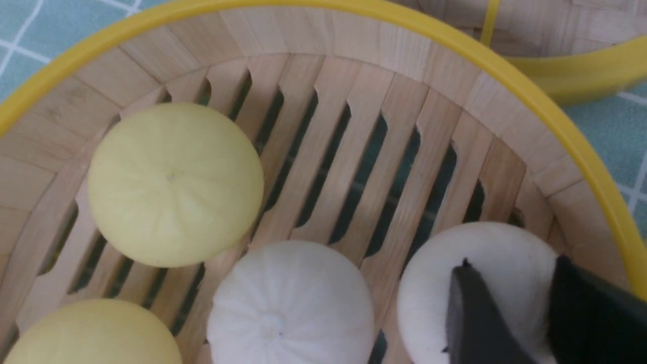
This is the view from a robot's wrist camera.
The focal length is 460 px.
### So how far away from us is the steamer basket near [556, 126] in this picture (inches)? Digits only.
5.4

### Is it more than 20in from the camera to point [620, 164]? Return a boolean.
false

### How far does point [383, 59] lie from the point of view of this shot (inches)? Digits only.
6.7

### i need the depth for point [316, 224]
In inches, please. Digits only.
6.7

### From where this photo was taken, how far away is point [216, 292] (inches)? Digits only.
5.6

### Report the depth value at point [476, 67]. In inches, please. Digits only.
5.7

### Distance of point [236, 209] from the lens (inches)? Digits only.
5.8

